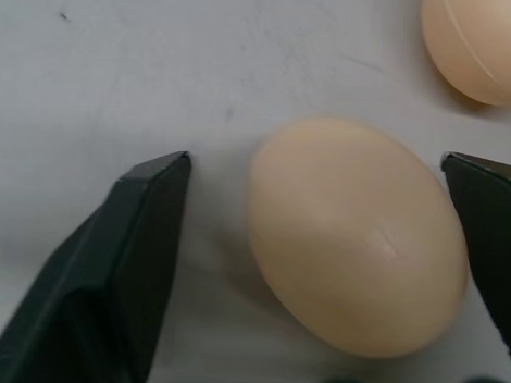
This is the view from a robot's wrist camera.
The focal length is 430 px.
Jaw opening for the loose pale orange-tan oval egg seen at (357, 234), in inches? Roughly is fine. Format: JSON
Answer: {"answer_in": 2}
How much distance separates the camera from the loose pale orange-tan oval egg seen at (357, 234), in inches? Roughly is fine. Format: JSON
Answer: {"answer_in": 3}
